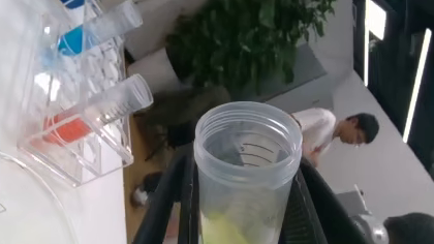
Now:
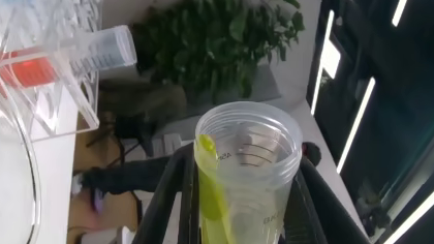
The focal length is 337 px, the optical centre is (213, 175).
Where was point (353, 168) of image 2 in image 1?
[422, 130]
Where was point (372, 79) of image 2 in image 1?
[427, 29]
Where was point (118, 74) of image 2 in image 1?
[163, 87]
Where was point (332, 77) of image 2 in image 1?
[380, 38]
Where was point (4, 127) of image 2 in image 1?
[60, 179]
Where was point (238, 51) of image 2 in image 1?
[272, 38]
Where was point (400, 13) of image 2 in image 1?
out of view
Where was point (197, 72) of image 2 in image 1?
[236, 68]
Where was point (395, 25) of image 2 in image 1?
out of view
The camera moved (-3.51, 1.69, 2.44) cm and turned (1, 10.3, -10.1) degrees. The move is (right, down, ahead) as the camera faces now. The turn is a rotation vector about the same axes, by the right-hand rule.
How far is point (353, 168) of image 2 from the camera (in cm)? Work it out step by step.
Same point in image 1: (422, 130)
Lens distortion: small
Without the rotation = (422, 130) rotated by (-1, -10.3, 10.1) degrees = (349, 169)
Shift in x = 349 − 353 = -4 px, too small to triangulate
Estimated depth ≈ 505.9 cm
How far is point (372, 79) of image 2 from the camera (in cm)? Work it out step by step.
Same point in image 1: (427, 29)
Lens distortion: small
Without the rotation = (427, 29) rotated by (-1, -10.3, 10.1) degrees = (368, 80)
Shift in x = 368 − 372 = -4 px, too small to triangulate
Estimated depth ≈ 430.7 cm
